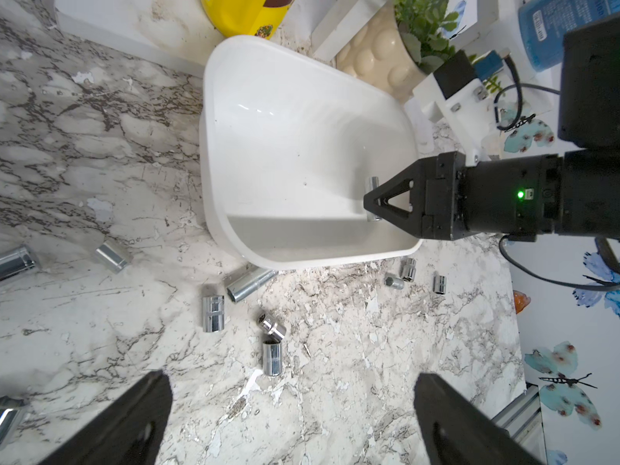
more distant: pixel column 359, row 122 or pixel column 135, row 168: pixel column 359, row 122
front-most of pixel column 330, row 429, pixel column 567, row 337: pixel column 330, row 429
direct distance pixel column 330, row 429–pixel column 567, row 337: 63.4 centimeters
straight-line distance pixel column 359, row 122 to pixel column 98, row 252: 28.0 centimeters
pixel column 87, row 188 distance to camera: 17.1 centimeters
pixel column 287, row 312 z distance from camera: 25.8 centimeters
distance from pixel column 135, row 168 to pixel column 287, row 312: 17.7 centimeters
pixel column 98, row 252 depth estimate: 16.1 centimeters
